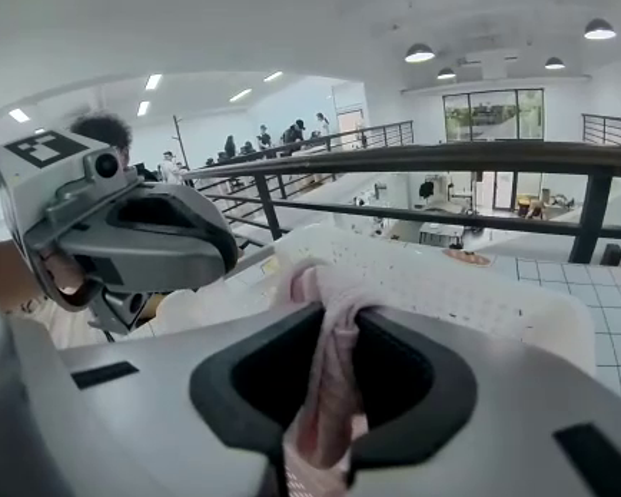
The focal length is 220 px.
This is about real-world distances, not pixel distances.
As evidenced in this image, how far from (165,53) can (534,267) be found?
3271 millimetres

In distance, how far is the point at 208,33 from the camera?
1675 millimetres

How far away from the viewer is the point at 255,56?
2.21 metres

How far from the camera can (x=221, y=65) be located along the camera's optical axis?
6.676ft

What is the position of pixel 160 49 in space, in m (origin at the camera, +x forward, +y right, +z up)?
(1.504, -1.734, 2.005)

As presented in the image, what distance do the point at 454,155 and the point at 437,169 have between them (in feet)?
0.22

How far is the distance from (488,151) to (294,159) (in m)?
0.74

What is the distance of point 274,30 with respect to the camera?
2.07m

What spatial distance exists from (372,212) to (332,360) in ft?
2.41

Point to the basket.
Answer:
(484, 288)

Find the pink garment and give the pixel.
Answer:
(325,404)

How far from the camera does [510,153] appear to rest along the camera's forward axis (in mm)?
366

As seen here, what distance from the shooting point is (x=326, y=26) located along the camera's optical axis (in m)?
2.40

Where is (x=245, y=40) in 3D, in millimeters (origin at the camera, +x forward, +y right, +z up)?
(1979, -955, 2598)

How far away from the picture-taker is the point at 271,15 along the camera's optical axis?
188.0 cm

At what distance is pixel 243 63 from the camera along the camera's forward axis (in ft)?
7.20
